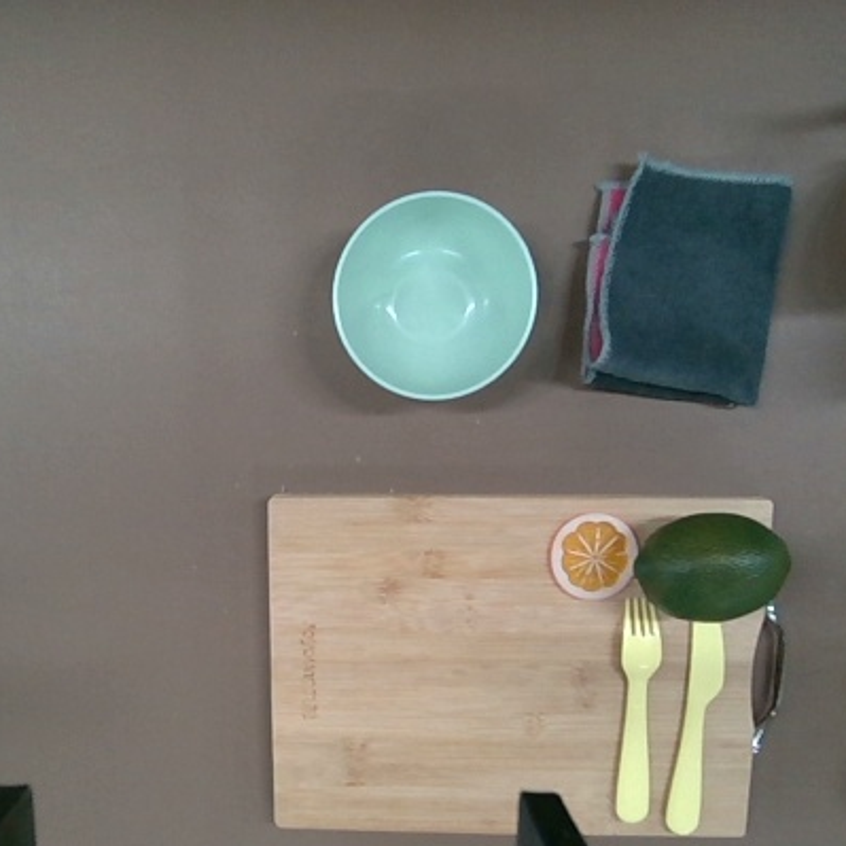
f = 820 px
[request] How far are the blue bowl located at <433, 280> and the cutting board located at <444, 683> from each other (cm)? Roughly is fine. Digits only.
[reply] 27
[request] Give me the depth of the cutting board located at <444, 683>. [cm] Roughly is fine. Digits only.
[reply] 56
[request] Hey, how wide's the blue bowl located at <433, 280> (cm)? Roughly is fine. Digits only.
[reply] 12
